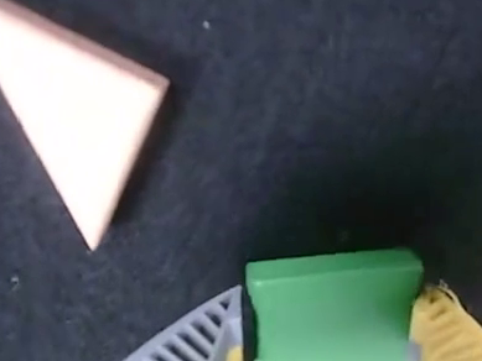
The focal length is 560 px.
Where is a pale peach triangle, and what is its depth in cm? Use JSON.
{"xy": [67, 104], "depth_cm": 9.3}
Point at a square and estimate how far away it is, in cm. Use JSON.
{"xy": [331, 343], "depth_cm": 11.6}
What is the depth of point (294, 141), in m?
0.105
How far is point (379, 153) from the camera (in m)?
0.106
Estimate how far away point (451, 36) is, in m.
0.096
